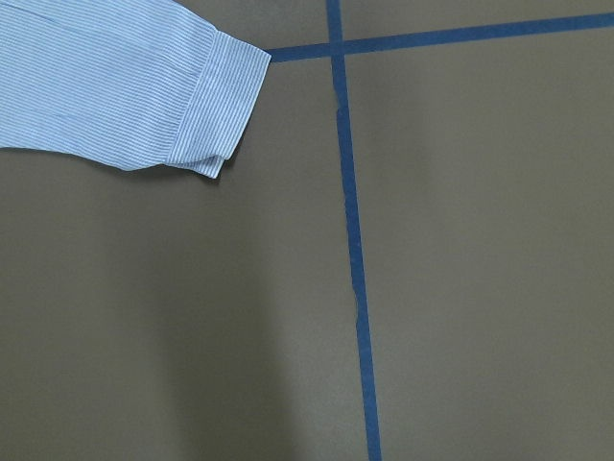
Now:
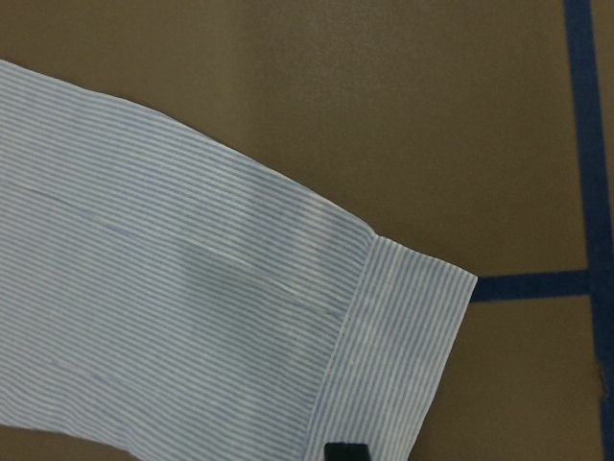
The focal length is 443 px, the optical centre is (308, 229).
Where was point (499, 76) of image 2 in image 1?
out of view
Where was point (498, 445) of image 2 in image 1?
[282, 141]
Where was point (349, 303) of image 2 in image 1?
[202, 67]
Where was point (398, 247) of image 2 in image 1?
[228, 37]
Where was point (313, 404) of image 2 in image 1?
[181, 120]
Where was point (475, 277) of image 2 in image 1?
[269, 55]
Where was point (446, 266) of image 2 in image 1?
[254, 48]
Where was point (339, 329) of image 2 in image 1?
[196, 81]
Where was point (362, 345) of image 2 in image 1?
[209, 88]
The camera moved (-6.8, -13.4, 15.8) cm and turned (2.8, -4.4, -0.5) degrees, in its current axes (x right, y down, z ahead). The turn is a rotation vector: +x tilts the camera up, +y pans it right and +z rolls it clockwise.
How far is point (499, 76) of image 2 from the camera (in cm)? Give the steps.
Same point in image 1: out of view, so can't triangulate
Depth ≈ 17.6 cm
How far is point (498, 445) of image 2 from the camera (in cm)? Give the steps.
Same point in image 1: (282, 141)
Lens distortion: small
Corrected for the turn = (282, 141) rotated by (-2.8, 4.4, 0.5) degrees = (317, 163)
Parallax in y = 163 - 445 = -282 px
Pixels from centre = 163 - 229 = -66 px
Depth = (focal length · move down - pixels from centre · move ahead) / parallax = (443 · (-13.4) - (-66) · 15.8) / (-282) = (-5936.2 - (-1042.8)) / (-282) = -4893.4 / (-282) = 17.4 cm
